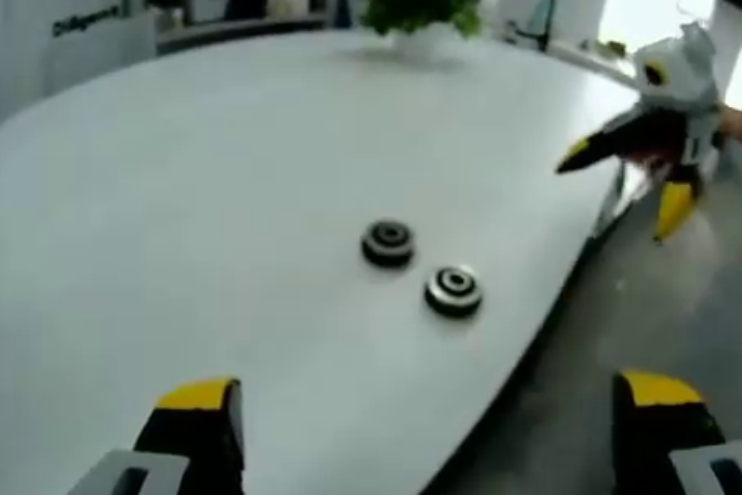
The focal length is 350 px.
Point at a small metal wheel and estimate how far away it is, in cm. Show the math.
Location: (450, 294)
Endpoints: (424, 292), (480, 292)
Size in the image = 480 − 424 = 56 px
Actual size ≈ 4.2 cm
Distance from the camera = focal length × actual size / size in the image = 350 × 4.2 / 56 = 26.2 cm
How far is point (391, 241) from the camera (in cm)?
27.5
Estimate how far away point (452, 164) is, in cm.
44.1
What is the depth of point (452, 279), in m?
0.256
